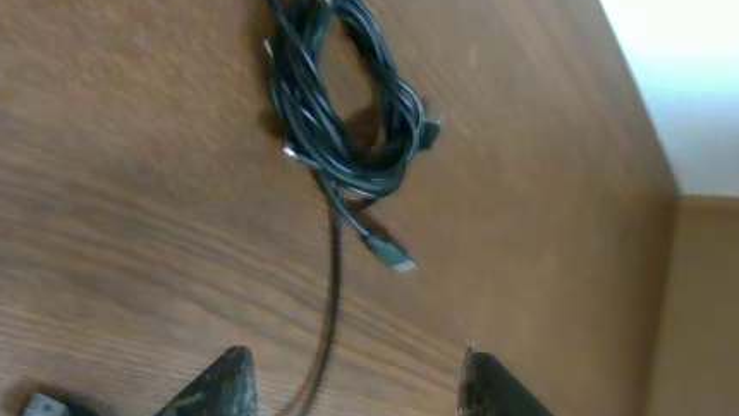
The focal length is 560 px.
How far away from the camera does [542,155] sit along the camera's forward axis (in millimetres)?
489

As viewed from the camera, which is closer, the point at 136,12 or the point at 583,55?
the point at 136,12

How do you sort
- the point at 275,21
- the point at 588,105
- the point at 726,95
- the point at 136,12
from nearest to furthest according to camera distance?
the point at 136,12
the point at 275,21
the point at 588,105
the point at 726,95

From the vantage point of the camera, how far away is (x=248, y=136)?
24.7 cm

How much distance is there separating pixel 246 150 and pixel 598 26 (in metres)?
0.474

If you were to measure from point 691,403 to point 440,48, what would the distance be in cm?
74.3

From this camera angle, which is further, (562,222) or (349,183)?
(562,222)

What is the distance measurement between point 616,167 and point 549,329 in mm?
236

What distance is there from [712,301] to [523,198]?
0.590m

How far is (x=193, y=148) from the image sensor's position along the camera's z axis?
0.747ft

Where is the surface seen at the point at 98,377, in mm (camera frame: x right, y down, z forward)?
(-99, 62, 206)

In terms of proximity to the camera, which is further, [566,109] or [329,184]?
[566,109]

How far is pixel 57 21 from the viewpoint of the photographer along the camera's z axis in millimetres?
184

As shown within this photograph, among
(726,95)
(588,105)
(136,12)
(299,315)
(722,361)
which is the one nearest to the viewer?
(136,12)

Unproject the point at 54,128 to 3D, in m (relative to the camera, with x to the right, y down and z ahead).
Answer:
(-0.106, -0.027, 0.187)

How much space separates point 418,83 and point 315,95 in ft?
0.356

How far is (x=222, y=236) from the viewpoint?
242 mm

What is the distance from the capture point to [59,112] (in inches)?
7.36

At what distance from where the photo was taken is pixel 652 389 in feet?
2.812

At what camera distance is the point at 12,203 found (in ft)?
0.589

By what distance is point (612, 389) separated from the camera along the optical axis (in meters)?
0.703

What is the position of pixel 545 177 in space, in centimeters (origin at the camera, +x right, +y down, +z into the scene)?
(15.7, -2.7, 49.6)

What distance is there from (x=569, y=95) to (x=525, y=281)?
187mm
